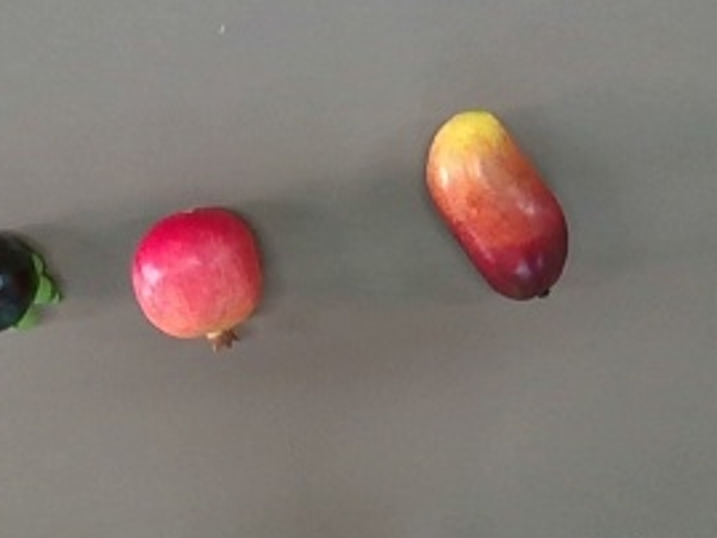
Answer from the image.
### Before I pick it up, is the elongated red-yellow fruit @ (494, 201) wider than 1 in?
yes

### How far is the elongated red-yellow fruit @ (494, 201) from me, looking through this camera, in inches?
23.7 in

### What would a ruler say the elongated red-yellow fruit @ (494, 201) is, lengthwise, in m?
0.115 m

